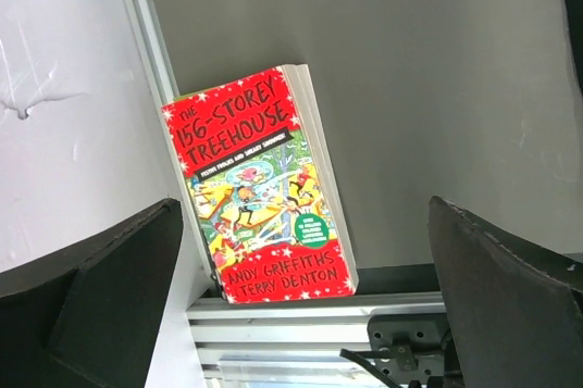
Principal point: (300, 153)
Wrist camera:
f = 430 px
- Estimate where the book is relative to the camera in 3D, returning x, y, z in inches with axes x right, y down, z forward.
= (-1.8, -0.6, 14.1)
